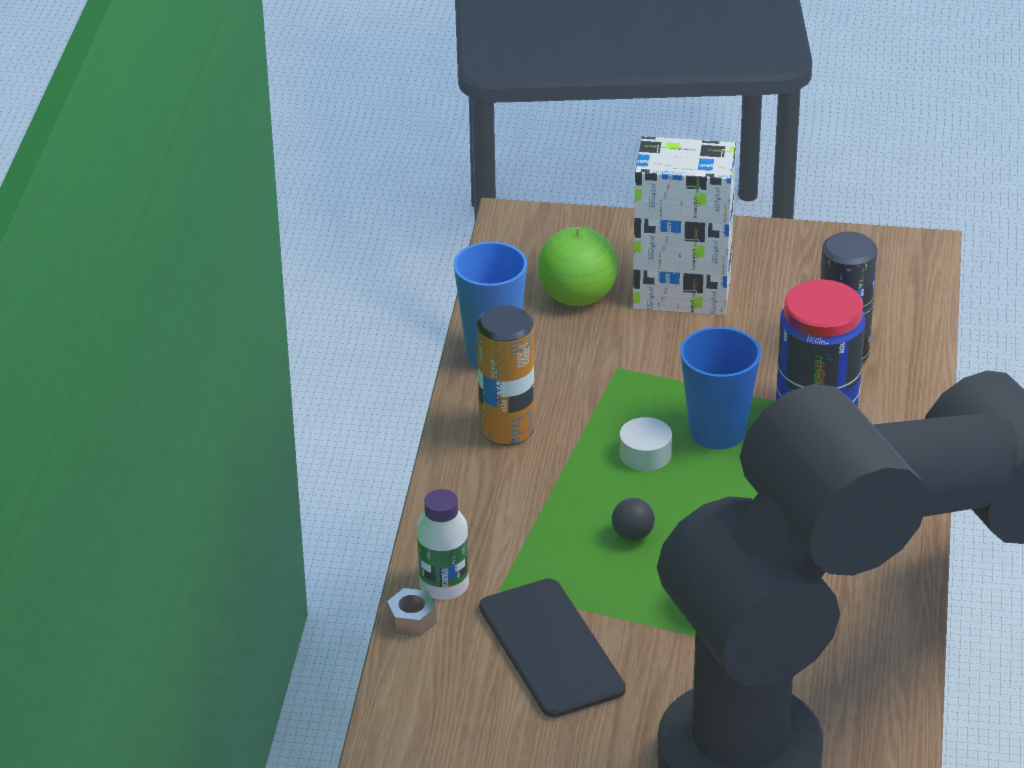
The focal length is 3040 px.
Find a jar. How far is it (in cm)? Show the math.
Pixel: (821, 338)
Edge pixels: (779, 339), (862, 345)
Apparent span = sqrt((862 - 779)^2 + (345 - 339)^2) = 83 px
True span ≈ 7.7 cm
Depth = focal length * true span / apparent span = 3040 * 7.7 / 83 = 282.0 cm
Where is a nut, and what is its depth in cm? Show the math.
Pixel: (412, 604)
Edge pixels: (388, 612), (435, 612)
Apparent span = 435 - 388 = 47 px
True span ≈ 4.2 cm
Depth = focal length * true span / apparent span = 3040 * 4.2 / 47 = 271.7 cm
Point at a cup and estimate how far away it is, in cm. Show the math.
Pixel: (487, 285)
Edge pixels: (460, 308), (522, 299)
Apparent span = sqrt((522 - 460)^2 + (308 - 299)^2) = 63 px
True span ≈ 6.1 cm
Depth = focal length * true span / apparent span = 3040 * 6.1 / 63 = 294.3 cm
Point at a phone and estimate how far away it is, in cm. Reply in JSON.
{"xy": [552, 647], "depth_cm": 267.6}
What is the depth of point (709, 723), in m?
2.506
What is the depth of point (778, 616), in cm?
239.6
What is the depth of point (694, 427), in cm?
289.3
